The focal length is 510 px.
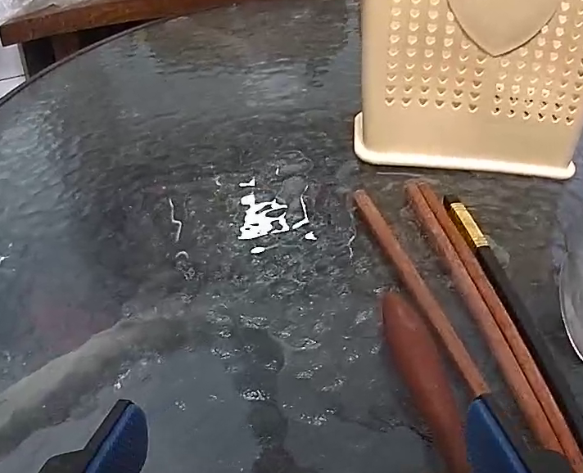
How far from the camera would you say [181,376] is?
17.5cm

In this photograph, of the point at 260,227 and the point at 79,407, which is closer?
the point at 79,407

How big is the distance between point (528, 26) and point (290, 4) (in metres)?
0.431

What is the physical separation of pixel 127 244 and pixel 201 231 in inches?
1.46

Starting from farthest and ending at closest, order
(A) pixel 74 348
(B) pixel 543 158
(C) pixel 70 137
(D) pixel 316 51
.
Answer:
(D) pixel 316 51, (C) pixel 70 137, (B) pixel 543 158, (A) pixel 74 348

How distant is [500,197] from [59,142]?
11.25 inches

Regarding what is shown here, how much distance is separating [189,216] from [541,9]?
203 millimetres

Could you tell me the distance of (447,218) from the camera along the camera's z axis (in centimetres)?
22.7

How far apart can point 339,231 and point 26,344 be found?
0.149 meters

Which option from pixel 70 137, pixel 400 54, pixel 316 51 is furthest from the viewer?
pixel 316 51

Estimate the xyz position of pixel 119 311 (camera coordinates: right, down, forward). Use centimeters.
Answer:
(-7.2, 3.1, 20.0)

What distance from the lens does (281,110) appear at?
1.108ft

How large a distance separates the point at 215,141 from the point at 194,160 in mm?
24

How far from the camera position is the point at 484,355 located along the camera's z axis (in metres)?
0.176

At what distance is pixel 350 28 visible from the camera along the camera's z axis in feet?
1.626

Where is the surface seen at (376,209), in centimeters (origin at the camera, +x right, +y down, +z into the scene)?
(4.0, -1.3, 23.6)

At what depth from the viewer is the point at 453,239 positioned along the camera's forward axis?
0.706 feet

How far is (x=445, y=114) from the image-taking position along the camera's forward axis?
0.831ft

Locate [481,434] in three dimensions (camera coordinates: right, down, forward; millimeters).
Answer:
(40, 42, 95)

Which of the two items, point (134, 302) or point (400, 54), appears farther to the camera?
point (400, 54)

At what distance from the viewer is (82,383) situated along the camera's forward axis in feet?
0.565

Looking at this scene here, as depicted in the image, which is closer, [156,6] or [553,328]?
[553,328]

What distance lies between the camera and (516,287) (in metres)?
0.203
